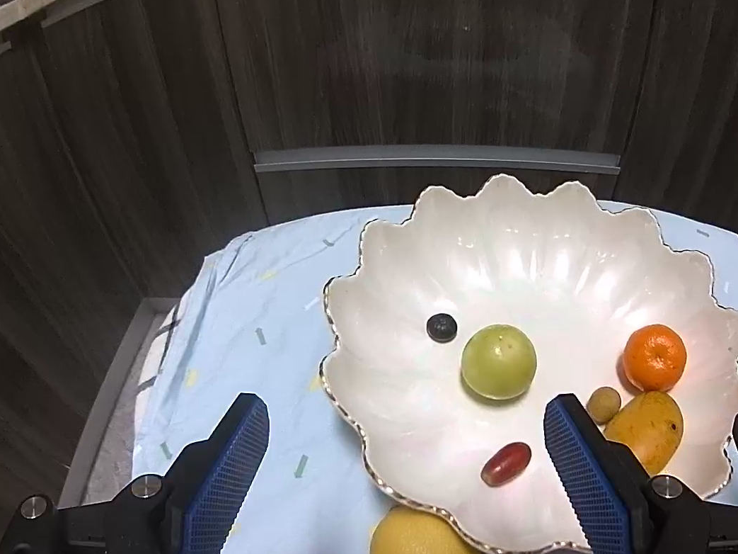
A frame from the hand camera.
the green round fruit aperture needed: 4.7 cm
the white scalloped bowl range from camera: 33.6 cm
